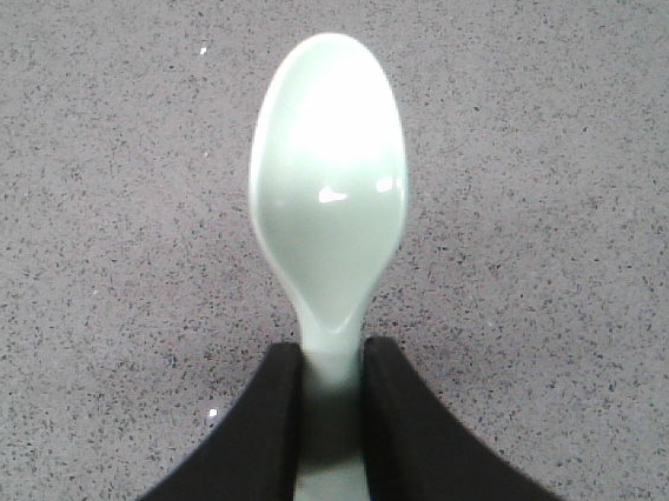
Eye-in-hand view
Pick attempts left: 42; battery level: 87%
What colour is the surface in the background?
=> The surface is grey with small dark specks.
Please report the distance between the lens and the mint-green spoon at (326, 188). Answer in a sentence.
=> It's roughly 11.5 centimetres from the lens.
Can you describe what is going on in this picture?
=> A single spoon is seen from above over a speckled surface, with its bowl pointing towards the top of the picture. Its handle runs down between two dark gripper fingers at the bottom. Nothing else is lying on the surface.
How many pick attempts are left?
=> There are 42 pick attempts left.
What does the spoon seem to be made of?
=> Smooth, shiny plastic
